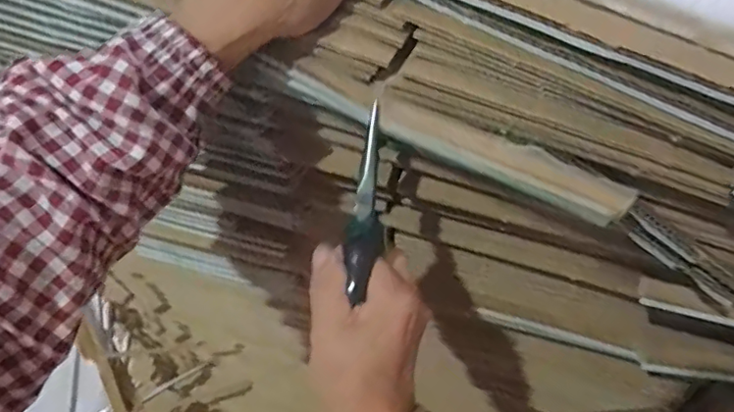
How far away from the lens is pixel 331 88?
0.34 meters

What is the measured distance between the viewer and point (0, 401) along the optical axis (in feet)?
0.87

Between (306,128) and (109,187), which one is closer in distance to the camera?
(109,187)

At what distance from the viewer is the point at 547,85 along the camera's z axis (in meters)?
0.30

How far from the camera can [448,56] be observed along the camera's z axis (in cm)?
31.7

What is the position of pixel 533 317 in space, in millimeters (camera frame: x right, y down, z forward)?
(137, 92, 465)

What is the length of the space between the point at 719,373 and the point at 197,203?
41.7 cm

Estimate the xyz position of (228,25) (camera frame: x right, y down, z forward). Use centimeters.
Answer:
(-7.1, -9.2, 28.9)

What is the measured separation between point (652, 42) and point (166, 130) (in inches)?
9.44

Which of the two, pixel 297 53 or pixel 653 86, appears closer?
pixel 653 86

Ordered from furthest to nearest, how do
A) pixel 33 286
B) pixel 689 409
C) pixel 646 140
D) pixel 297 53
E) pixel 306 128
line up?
pixel 689 409, pixel 306 128, pixel 297 53, pixel 646 140, pixel 33 286

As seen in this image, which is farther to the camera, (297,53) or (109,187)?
(297,53)

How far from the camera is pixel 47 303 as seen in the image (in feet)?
0.86

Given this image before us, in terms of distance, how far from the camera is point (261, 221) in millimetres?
464

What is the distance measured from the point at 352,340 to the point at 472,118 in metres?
0.14

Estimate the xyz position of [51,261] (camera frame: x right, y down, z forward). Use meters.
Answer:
(-0.145, 0.026, 0.260)

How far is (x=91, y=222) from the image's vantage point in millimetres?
260

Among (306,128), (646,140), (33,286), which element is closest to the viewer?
(33,286)

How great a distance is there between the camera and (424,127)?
0.33m

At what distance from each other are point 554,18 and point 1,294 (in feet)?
0.95

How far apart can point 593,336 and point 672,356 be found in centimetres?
5.7

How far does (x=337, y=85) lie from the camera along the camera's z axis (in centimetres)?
33.5

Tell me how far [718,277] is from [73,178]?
0.34 meters
